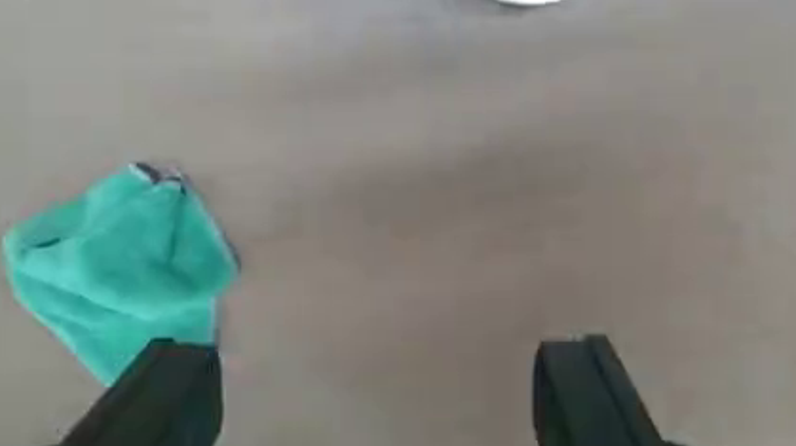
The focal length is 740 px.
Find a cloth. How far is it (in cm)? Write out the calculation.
Position in the image: (122, 266)
Edge pixels: (43, 322), (217, 229)
Span in pixels = √((217 - 43)² + (322 - 229)²) = 197 px
True span ≈ 12.2 cm
Depth = focal length · true span / span in pixels = 740 · 12.2 / 197 = 45.8 cm
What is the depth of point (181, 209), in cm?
46.0
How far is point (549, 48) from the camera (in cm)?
45.3
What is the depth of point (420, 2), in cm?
44.6
